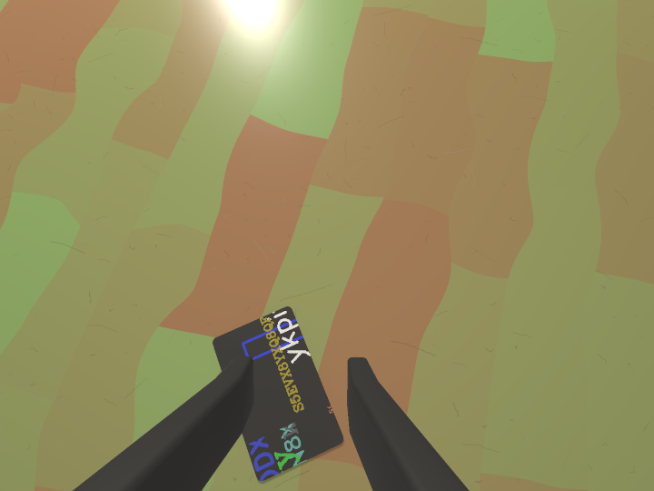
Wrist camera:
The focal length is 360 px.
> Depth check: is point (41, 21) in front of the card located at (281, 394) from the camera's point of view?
no
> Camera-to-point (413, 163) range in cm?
approx. 25.7 centimetres
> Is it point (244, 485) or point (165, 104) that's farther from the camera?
point (165, 104)
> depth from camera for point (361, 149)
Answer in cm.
approx. 26.2 centimetres
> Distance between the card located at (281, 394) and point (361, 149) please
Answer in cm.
approx. 17.4 centimetres
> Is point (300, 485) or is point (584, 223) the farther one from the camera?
point (584, 223)
